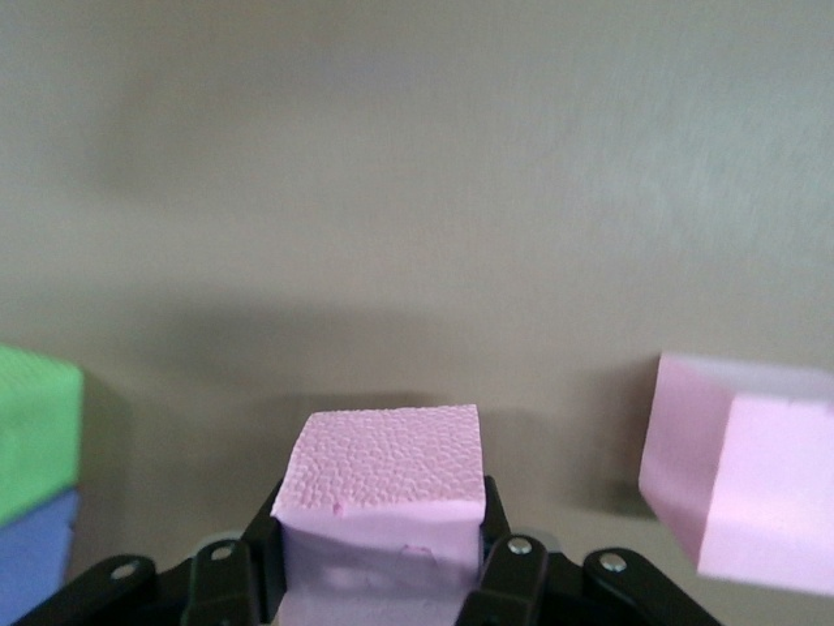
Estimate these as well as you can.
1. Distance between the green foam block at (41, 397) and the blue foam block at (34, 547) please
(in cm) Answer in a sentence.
A straight line from the green foam block at (41, 397) to the blue foam block at (34, 547) would be 7.0 cm long.
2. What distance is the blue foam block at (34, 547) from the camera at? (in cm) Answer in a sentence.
The blue foam block at (34, 547) lies at roughly 22.2 cm from the camera.
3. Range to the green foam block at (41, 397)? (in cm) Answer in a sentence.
The picture puts the green foam block at (41, 397) at a depth of 21.1 cm.
